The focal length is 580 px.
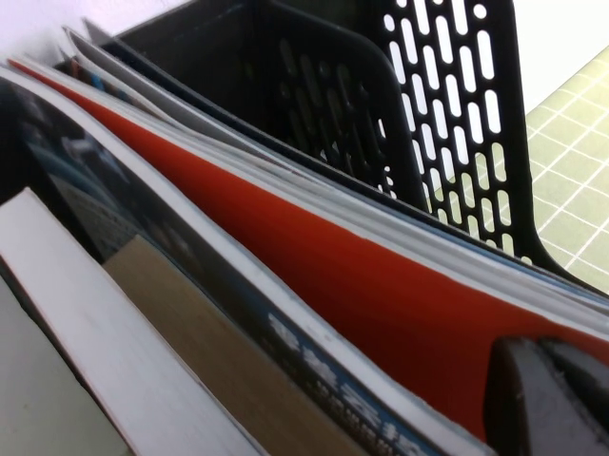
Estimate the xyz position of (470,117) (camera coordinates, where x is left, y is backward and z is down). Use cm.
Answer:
(-8.7, -30.9, -6.2)

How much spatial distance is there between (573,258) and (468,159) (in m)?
0.260

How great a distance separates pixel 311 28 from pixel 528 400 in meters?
0.193

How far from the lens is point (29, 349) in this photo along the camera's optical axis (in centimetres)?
31.9

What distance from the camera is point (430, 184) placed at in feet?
1.157

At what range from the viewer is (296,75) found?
0.875 ft

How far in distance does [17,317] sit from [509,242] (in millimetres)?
277

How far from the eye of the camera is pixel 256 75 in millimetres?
283

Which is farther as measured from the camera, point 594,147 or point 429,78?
point 594,147

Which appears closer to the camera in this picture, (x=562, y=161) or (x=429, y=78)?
(x=429, y=78)

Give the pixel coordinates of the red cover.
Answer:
(419, 328)

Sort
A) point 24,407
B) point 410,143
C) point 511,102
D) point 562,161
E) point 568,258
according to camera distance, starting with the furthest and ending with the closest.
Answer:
1. point 562,161
2. point 568,258
3. point 24,407
4. point 511,102
5. point 410,143

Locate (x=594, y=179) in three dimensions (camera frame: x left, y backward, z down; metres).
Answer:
(-0.299, -0.606, -0.058)

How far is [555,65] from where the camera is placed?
2.221 feet

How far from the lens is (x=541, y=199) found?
0.586 metres

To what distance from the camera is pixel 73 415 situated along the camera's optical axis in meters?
0.375

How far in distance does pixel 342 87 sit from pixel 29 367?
0.231 m

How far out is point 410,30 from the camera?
0.298 m
